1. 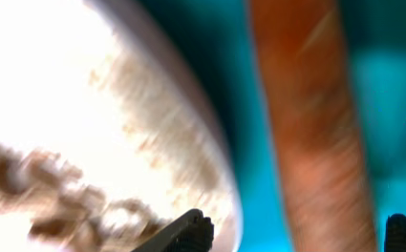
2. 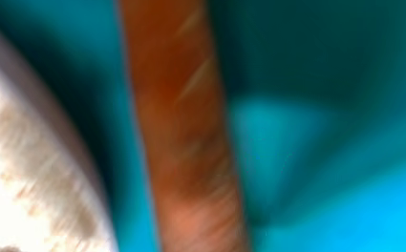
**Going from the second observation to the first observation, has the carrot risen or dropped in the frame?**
risen

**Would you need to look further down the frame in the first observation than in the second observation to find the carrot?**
no

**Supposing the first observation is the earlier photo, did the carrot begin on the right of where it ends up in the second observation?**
yes

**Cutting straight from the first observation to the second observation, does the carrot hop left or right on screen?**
left

